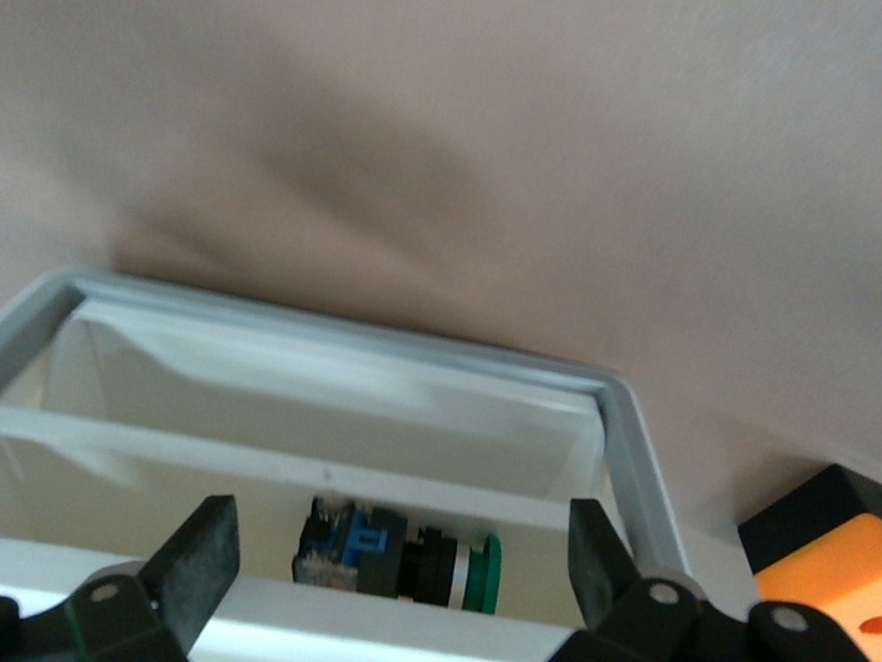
(1) How much reach is still needed along the approach axis to get level with the drawer seen at column 334, row 397?
Solution: 12.1 centimetres
(2) How far must you still advance to be level with the green-capped button seen at column 406, row 552?
Solution: 4.8 centimetres
(3) To aim at the drawer seen at column 334, row 397, where should the TCP go, across and up or down?
Solution: 4.2 centimetres to the left and 1.0 centimetres up
